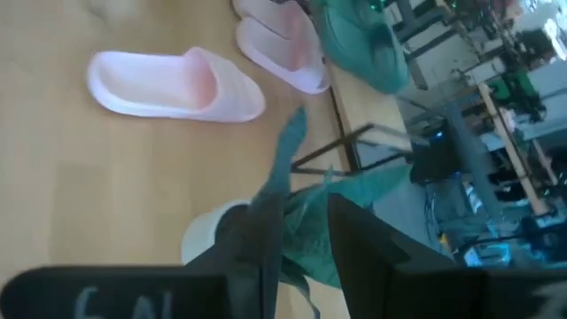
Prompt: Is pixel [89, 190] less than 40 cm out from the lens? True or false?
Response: True

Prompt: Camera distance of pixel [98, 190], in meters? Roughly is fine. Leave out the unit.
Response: 0.30

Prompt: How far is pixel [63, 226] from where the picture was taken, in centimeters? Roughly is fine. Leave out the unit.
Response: 27

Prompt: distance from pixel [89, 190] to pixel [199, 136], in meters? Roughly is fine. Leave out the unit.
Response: 0.15

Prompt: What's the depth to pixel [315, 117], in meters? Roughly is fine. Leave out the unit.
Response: 0.58

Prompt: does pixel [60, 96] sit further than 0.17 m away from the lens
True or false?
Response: True

